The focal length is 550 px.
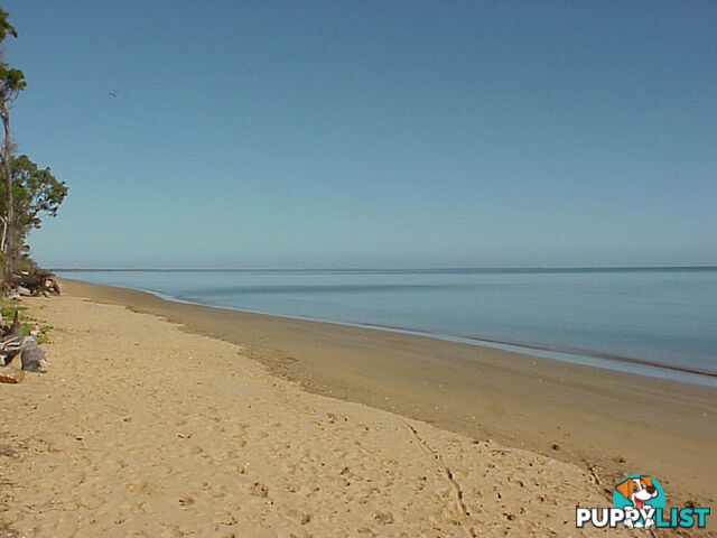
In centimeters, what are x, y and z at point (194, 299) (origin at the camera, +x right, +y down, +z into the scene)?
(-1315, 247, 4400)

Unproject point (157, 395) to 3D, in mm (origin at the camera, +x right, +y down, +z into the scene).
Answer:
(-3381, 2119, 9234)

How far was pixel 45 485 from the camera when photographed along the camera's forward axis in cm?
537

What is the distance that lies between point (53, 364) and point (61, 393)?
2273 mm

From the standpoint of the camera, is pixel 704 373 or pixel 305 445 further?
pixel 704 373

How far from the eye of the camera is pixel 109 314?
23234mm

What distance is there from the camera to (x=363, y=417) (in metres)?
8.96

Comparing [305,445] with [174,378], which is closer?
[305,445]

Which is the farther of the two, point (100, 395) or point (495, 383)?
point (495, 383)

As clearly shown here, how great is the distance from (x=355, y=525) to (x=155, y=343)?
11.3 meters

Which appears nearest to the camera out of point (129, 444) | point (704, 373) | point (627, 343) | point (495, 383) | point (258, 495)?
point (258, 495)

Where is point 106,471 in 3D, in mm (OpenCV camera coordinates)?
(-2710, 2179, 5918)

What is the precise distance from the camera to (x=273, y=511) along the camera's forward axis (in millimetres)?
5371

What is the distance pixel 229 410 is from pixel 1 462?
337 cm

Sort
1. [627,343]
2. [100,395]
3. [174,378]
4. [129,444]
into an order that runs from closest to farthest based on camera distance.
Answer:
[129,444]
[100,395]
[174,378]
[627,343]

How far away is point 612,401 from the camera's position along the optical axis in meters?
11.4

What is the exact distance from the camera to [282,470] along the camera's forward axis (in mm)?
6387

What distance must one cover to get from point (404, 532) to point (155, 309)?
27.5 meters

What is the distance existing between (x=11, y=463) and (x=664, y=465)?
26.8ft

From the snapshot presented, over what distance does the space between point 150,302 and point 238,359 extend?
1059 inches

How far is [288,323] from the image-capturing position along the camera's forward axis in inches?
1012

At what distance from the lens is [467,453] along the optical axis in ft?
24.4

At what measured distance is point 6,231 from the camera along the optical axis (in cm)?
2638
